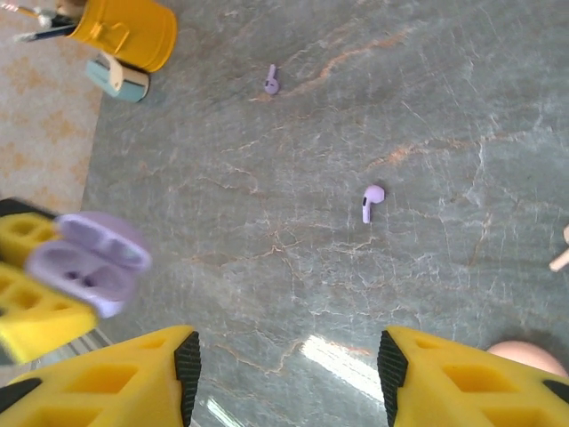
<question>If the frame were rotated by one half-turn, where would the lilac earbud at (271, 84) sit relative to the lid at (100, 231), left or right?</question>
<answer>left</answer>
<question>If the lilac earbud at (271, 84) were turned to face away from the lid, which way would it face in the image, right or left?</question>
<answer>right</answer>
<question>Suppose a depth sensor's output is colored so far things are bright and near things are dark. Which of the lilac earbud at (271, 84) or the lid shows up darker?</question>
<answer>the lid</answer>
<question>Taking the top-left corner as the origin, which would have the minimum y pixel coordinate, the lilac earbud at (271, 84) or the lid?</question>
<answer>the lilac earbud</answer>
